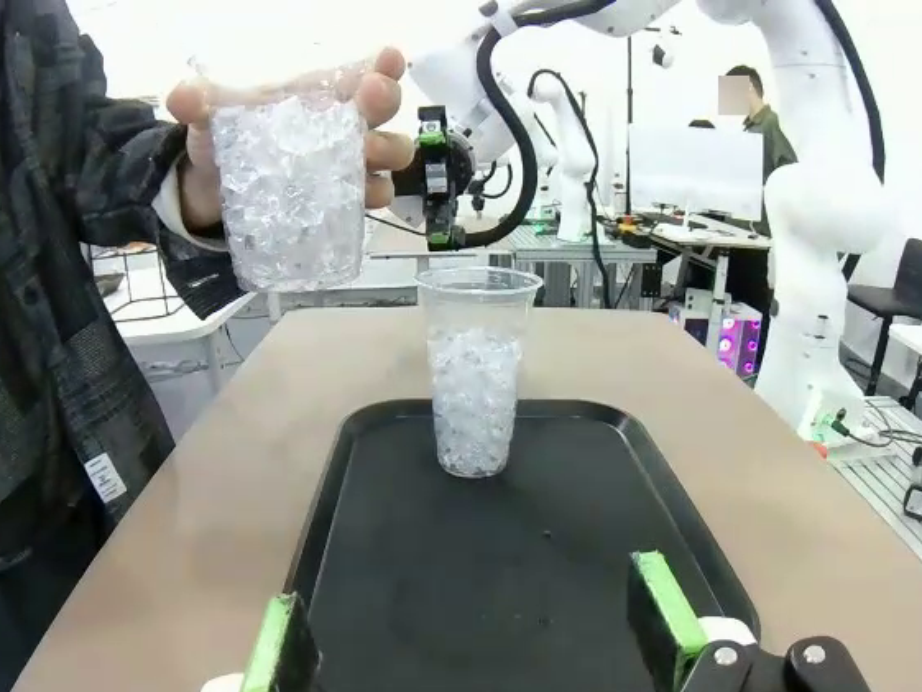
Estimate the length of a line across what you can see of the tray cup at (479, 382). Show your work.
Actual span ≈ 16.3 cm
Edges: (479, 267), (479, 477)
Apparent span = 477 - 267 = 210 px
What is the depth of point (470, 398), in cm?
42.1
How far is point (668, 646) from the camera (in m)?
0.10
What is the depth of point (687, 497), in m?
0.40
